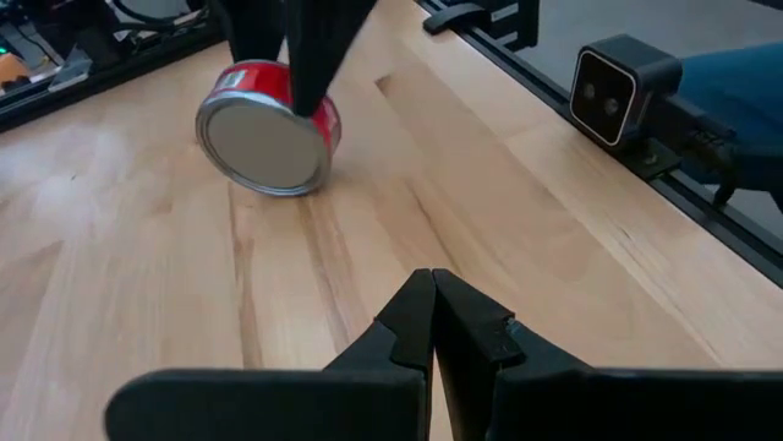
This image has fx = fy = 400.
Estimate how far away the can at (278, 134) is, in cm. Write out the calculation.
Actual size ≈ 7.7 cm
Edges: (212, 92), (329, 167)
Size in pixels = √((329 − 212)² + (167 − 92)²) = 139 px
Distance from the camera = focal length × actual size ÷ size in pixels = 400 × 7.7 ÷ 139 = 22.2 cm
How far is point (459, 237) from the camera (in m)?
0.219
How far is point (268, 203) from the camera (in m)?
0.278
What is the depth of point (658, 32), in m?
1.718
